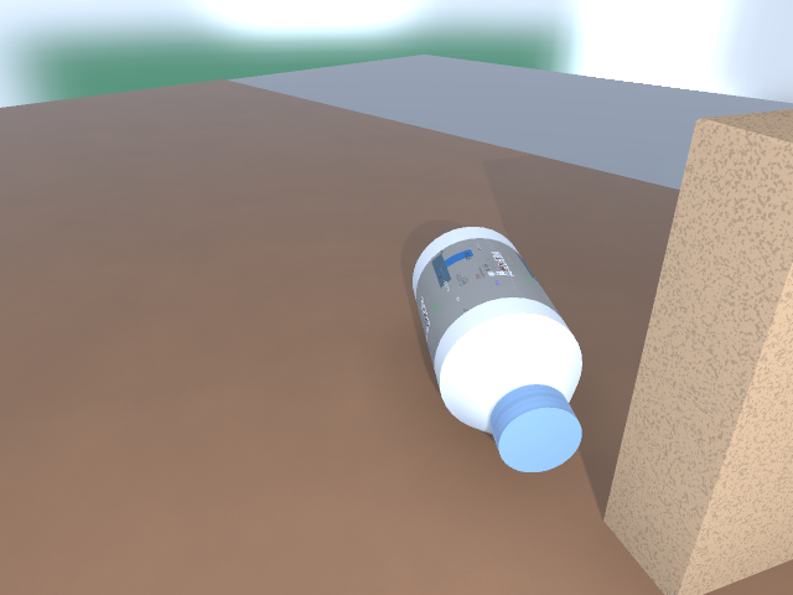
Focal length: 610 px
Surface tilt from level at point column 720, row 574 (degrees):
90
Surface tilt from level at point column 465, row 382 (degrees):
77
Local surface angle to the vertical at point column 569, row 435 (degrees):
0
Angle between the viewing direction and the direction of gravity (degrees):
61
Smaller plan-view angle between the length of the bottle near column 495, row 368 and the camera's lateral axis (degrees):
84
